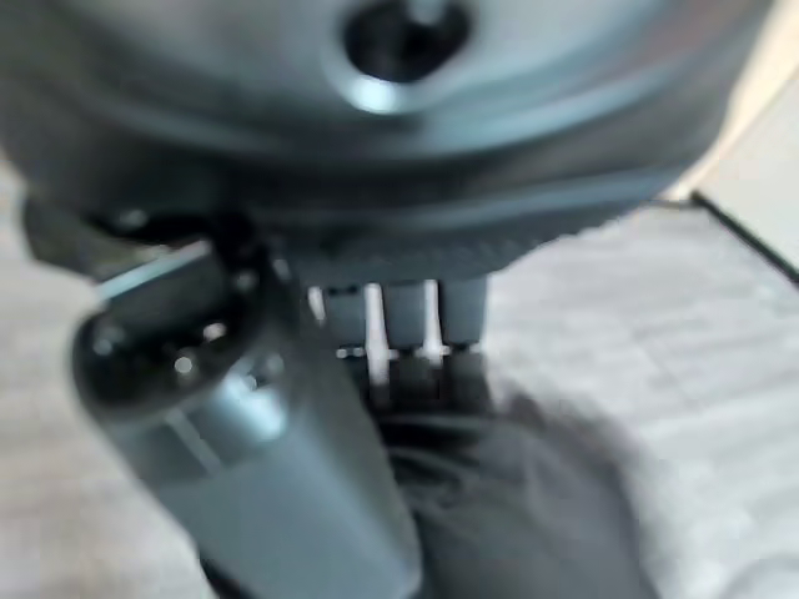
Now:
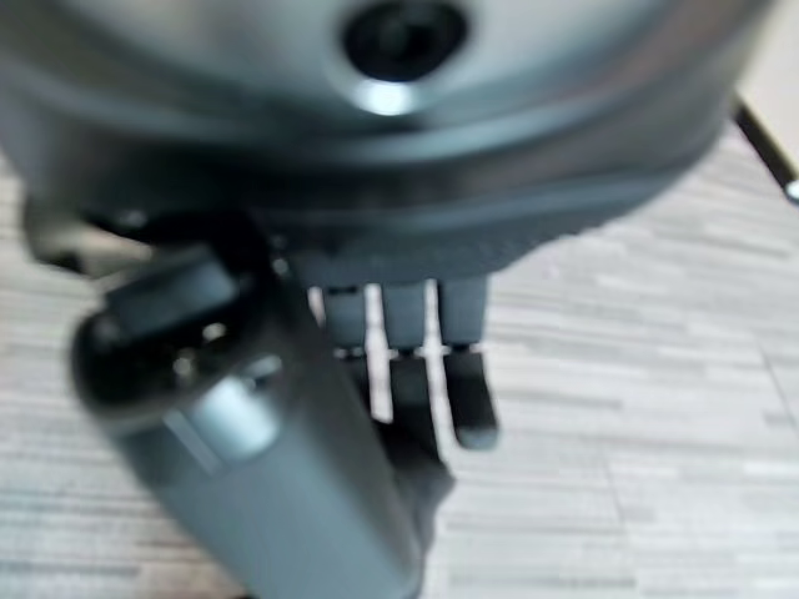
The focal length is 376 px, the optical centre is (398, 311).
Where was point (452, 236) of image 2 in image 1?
on the gripper
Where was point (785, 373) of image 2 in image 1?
[723, 344]
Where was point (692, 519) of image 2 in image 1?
[700, 515]
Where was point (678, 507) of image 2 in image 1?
[684, 508]
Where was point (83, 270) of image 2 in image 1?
on the gripper
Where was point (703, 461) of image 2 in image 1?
[687, 453]
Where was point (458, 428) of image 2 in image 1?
on the gripper
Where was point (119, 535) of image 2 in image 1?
out of view
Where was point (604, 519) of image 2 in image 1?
hidden
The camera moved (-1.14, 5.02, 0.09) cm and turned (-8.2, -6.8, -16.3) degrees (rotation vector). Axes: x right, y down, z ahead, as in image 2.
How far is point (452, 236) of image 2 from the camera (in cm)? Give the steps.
Same point in image 1: it moves with the camera, so can't triangulate
Estimated depth ≈ 5.9 cm
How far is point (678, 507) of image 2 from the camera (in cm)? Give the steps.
Same point in image 1: (684, 508)
Lens distortion: small
Without the rotation = (684, 508) rotated by (8.2, 6.8, 16.3) degrees = (671, 536)
Disparity in y = 536 − 507 = 29 px
Pixels from centre = 536 − 311 = 225 px
Depth = (focal length × move down − pixels from centre × move ahead) ÷ disparity = (376 × 5.02 − 225 × 0.09) ÷ 29 = (1887.52 − 20.25) ÷ 29 = 1867.27 ÷ 29 = 64.4 cm
